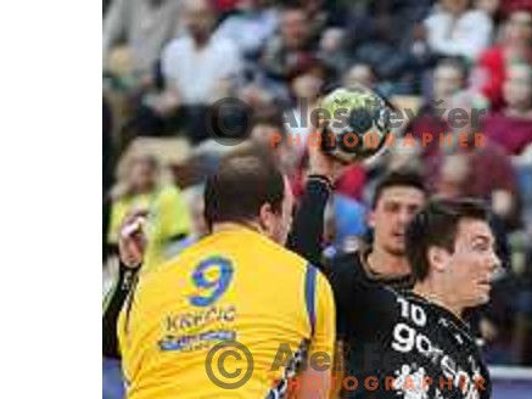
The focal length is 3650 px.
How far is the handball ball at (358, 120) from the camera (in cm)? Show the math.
Edge pixels: (350, 85), (350, 164)
Actual span ~ 25.4 cm
Span in the image = 164 - 85 = 79 px
Depth = focal length * actual span / span in the image = 3650 * 25.4 / 79 = 1173.5 cm
